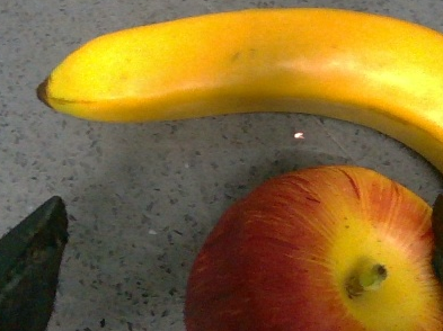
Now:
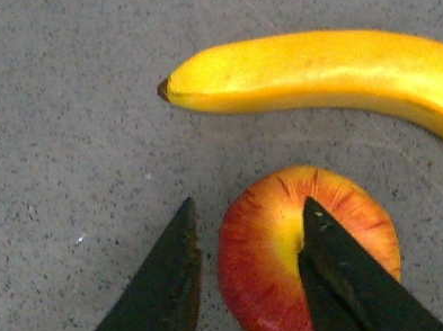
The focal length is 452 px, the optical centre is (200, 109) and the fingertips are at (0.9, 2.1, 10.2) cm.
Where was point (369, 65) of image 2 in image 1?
[319, 60]
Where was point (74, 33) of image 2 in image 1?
out of view
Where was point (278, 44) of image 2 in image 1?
[194, 31]
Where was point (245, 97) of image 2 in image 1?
[151, 103]
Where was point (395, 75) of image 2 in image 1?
[355, 73]
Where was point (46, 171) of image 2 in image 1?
out of view
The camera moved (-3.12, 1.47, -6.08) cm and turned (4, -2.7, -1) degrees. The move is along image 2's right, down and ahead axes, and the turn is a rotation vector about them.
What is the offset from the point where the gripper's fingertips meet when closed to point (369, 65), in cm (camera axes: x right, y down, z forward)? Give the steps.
Same point in image 1: (319, 60)
Lens distortion: small
With the camera's turn undone = (319, 60) rotated by (-4, 2.7, 1) degrees = (342, 94)
Shift in y = 94 - 65 = 29 px
Pixels from centre = 94 - 109 = -15 px
Depth = (focal length × move down - pixels from centre × move ahead) / shift = (452 × 1.47 - (-15) × (-6.08)) / 29 = (664.44 - 91.2) / 29 = 573.24 / 29 = 19.8 cm
Right of the camera = (x - centre x) × depth / focal length = (369 - 200) × 19.8 / 452 = 7.4 cm
Down from the camera = (y - centre y) × depth / focal length = (65 - 109) × 19.8 / 452 = -1.9 cm
Offset = (right, down, depth) - fingertips = (7.4, -1.9, 19.8) - (0.9, 2.1, 10.2) = (6.5, -4.0, 9.6) cm
Would closing now pinch that exact spot? no
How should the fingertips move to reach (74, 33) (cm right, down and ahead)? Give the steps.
Same point in image 1: out of view, so can't triangulate
Depth by eye ≈ 28.1 cm
Right of the camera = (x - centre x) × depth / focal length = (74 - 200) × 28.1 / 452 = -7.8 cm
Down from the camera = (y - centre y) × depth / focal length = (33 - 109) × 28.1 / 452 = -4.7 cm
Offset = (right, down, depth) - fingertips = (-7.8, -4.7, 28.1) - (0.9, 2.1, 10.2) = (-8.7, -6.8, 17.9) cm
Would closing now pinch that exact spot? no
